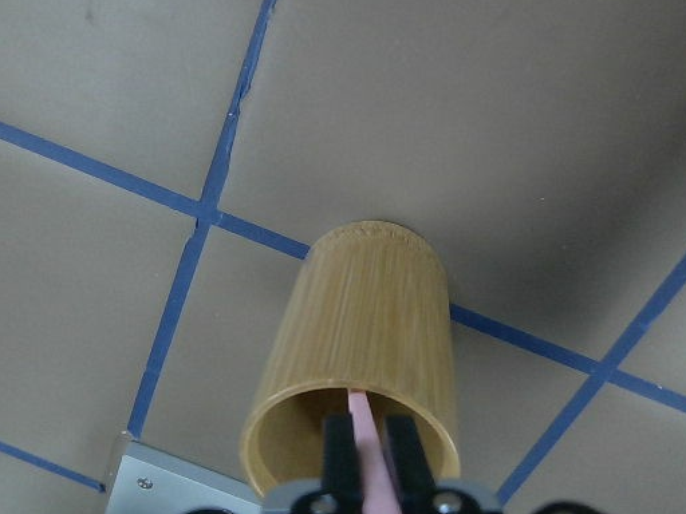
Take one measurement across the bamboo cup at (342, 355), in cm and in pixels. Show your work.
Actual size ≈ 7.3 cm
Edges: (268, 361), (450, 348)
Size in the image = sqrt((450 - 268)^2 + (361 - 348)^2) = 182 px
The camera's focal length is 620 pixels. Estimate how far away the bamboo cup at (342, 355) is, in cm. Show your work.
Depth = focal length * actual size / size in the image = 620 * 7.3 / 182 = 24.9 cm
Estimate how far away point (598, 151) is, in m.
0.291
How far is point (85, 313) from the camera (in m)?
0.380
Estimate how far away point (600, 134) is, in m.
0.287
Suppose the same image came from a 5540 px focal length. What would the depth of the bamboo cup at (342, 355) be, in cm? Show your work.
Depth = focal length * actual size / size in the image = 5540 * 7.3 / 182 = 222.2 cm
